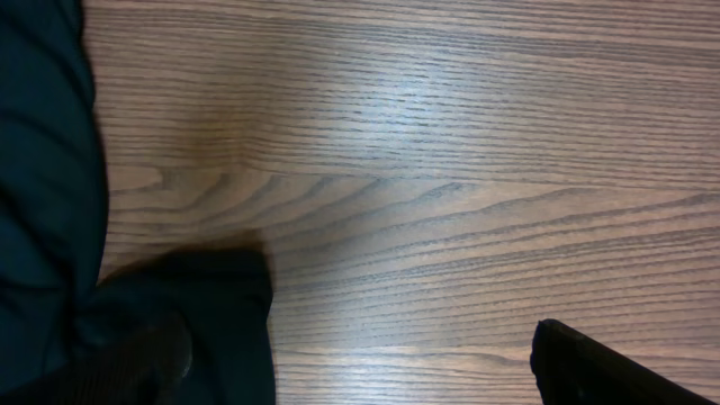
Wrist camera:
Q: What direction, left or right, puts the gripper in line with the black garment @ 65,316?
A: left
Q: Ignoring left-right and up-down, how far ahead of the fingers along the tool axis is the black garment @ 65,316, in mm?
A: 89 mm
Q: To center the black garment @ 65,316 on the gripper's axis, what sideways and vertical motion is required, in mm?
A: left: 172 mm, down: 80 mm
